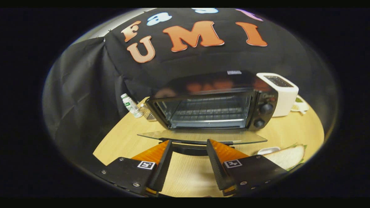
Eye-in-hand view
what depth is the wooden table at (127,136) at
48.1 centimetres.
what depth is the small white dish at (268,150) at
18.1 centimetres.
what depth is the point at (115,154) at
37.7 centimetres.
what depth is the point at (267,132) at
24.6 centimetres.
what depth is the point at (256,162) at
6.0 centimetres.
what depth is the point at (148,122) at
55.9 centimetres.
